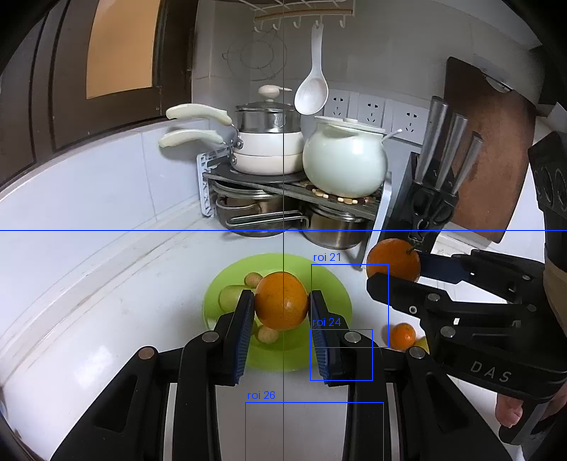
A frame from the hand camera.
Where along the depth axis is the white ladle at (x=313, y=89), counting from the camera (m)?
0.354 metres from the camera.

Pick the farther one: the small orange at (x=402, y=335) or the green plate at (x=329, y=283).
My answer is the green plate.

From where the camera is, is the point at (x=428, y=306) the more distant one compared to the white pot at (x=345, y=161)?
Nope

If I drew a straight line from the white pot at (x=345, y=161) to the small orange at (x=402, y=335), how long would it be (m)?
Best guess: 0.268 metres.

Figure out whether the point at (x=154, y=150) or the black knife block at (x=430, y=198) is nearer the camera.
Closer: the black knife block at (x=430, y=198)

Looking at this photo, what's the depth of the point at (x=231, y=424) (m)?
Close to 0.176 metres.

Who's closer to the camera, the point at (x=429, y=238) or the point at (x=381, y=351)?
The point at (x=381, y=351) is the nearer one.

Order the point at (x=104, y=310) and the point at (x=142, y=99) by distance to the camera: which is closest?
The point at (x=104, y=310), it seems.

